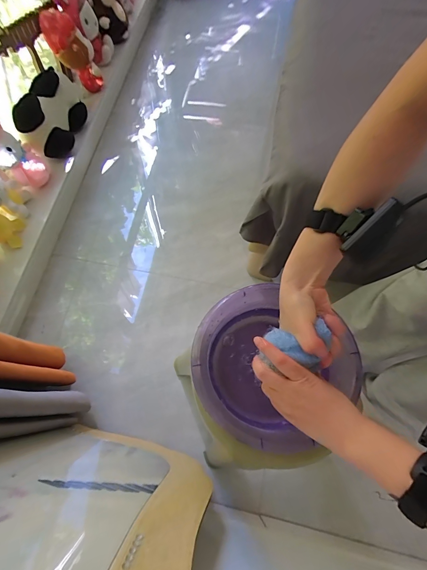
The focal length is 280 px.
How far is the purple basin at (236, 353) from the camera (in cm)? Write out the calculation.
Opposite edges: (211, 308), (356, 403)
Actual span ~ 28.1 cm
Apparent span = sqrt((356 - 211)**2 + (403 - 308)**2) = 173 px
Depth = focal length * actual span / apparent span = 280 * 28.1 / 173 = 45.5 cm
